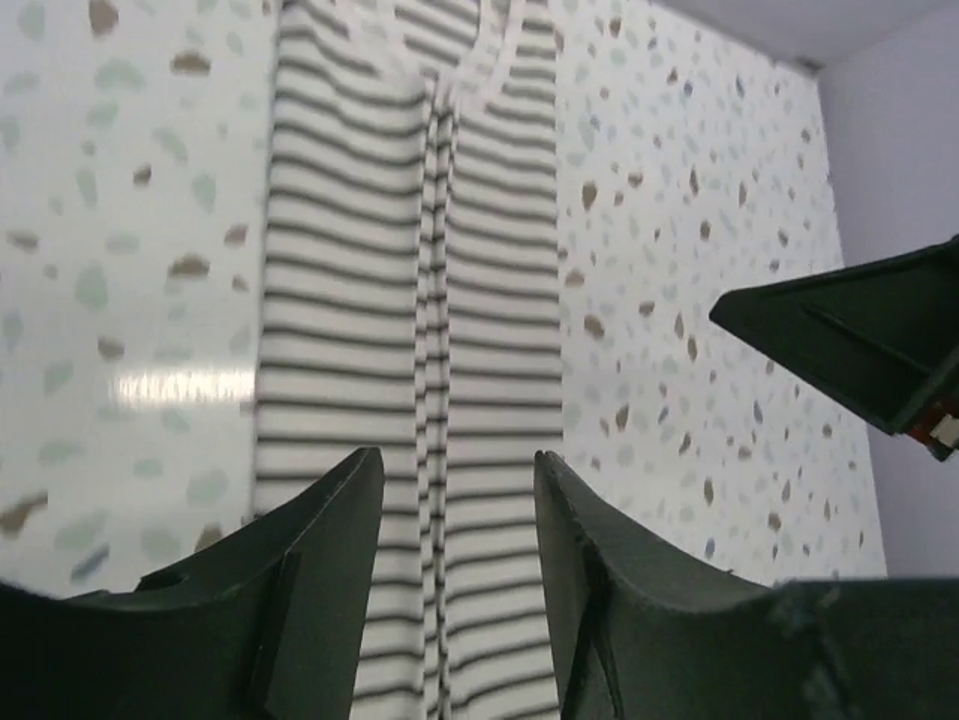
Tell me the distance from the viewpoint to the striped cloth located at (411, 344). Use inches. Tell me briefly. 13.6 in.
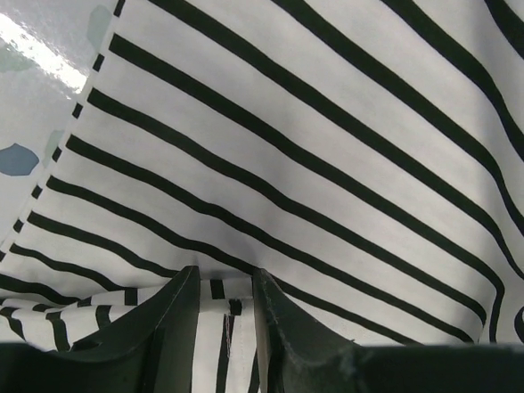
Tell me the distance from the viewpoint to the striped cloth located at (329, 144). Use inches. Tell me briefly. 5.2 in.
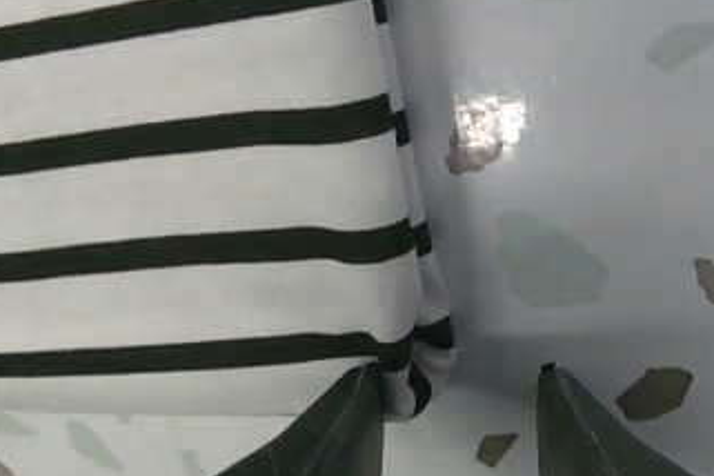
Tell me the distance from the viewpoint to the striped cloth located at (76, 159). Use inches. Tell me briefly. 5.7 in.
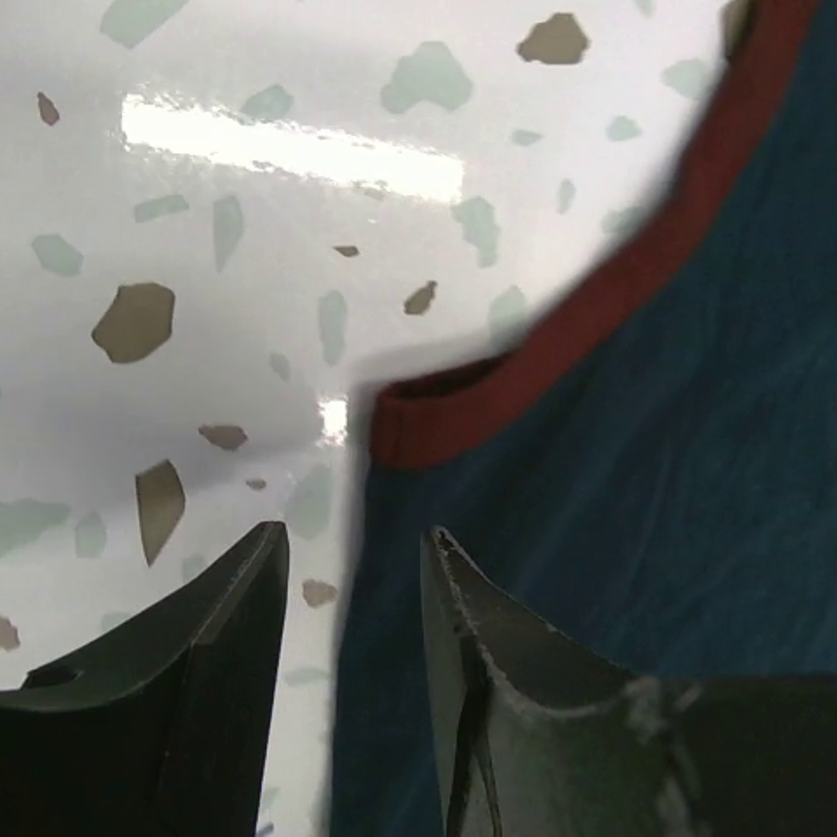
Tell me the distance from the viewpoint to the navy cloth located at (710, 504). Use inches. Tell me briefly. 9.9 in.
